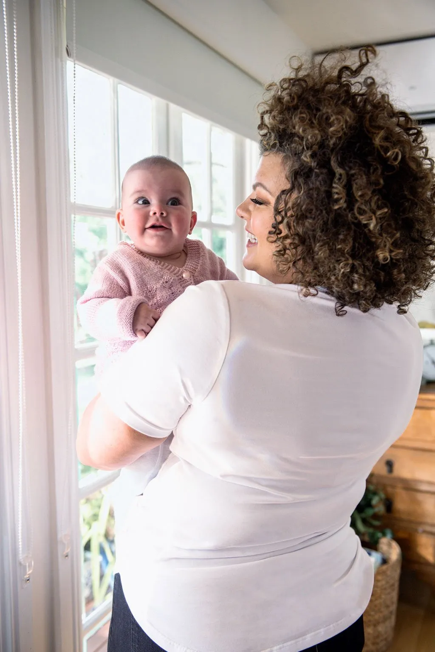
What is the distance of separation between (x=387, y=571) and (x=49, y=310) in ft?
6.12

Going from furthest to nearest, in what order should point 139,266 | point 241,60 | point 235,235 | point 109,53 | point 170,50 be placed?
point 235,235 > point 241,60 > point 170,50 > point 109,53 > point 139,266

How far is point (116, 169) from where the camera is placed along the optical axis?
149 centimetres

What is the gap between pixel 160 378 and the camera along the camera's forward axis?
67cm

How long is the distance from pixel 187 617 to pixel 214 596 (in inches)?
2.1

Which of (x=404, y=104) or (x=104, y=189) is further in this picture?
(x=404, y=104)

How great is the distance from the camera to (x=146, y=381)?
2.22 ft

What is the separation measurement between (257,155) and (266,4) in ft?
1.94

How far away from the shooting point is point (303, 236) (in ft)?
2.31

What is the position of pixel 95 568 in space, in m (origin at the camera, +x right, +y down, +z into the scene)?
(-0.37, 0.73, 1.59)

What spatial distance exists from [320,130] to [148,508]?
610 millimetres

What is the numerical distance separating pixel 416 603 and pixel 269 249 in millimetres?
2560

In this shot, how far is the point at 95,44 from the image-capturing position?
1242 mm

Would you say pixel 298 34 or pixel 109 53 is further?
pixel 298 34

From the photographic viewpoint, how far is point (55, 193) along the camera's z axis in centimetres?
110

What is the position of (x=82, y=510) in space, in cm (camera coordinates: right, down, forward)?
(-39, 53, 152)

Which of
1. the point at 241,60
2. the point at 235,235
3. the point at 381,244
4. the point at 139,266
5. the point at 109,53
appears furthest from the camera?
the point at 235,235

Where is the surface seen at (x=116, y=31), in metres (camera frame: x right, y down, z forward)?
(-0.25, -0.73, 1.31)

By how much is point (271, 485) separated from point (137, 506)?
0.26m

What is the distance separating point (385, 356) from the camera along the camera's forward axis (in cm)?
75

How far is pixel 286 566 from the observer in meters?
0.79

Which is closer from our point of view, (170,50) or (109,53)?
(109,53)

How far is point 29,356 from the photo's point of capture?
108cm
